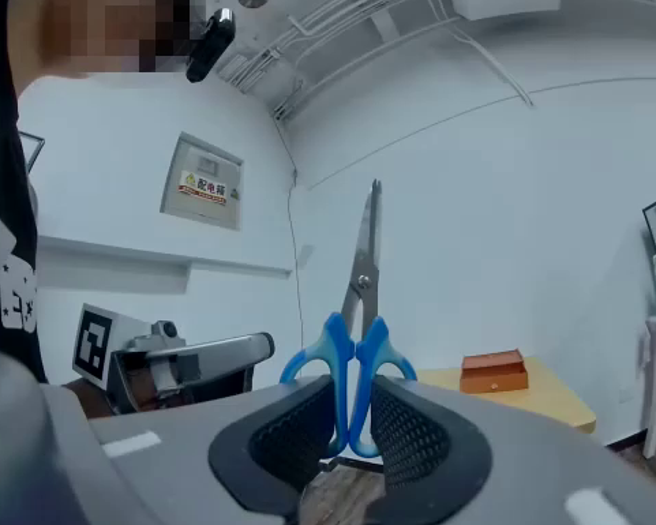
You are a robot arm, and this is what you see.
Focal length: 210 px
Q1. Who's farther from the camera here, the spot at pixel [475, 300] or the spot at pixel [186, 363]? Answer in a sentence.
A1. Between the spot at pixel [475, 300] and the spot at pixel [186, 363], the more distant from the lens is the spot at pixel [475, 300].

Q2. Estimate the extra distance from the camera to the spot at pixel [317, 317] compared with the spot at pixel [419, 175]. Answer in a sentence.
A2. The offset in depth of the spot at pixel [317, 317] relative to the spot at pixel [419, 175] is 30.3 cm.

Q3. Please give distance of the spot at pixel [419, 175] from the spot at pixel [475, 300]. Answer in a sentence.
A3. From the spot at pixel [419, 175] to the spot at pixel [475, 300] it is 78.6 cm.

